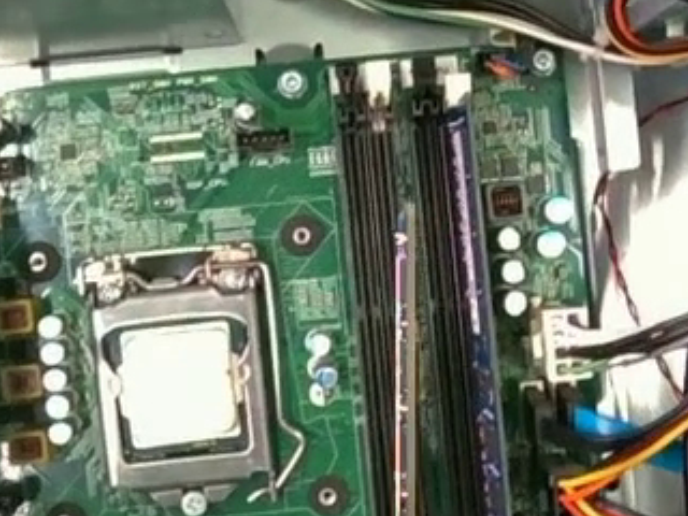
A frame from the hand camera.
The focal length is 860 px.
Query: Give me the range from the camera to point 274,263.
Result: 0.245 metres.
Query: Please report the distance between the lens and point 456,104.
Result: 0.222 metres.
Query: Estimate the true distance between point 54,224 and point 72,278.
Result: 0.016 metres.
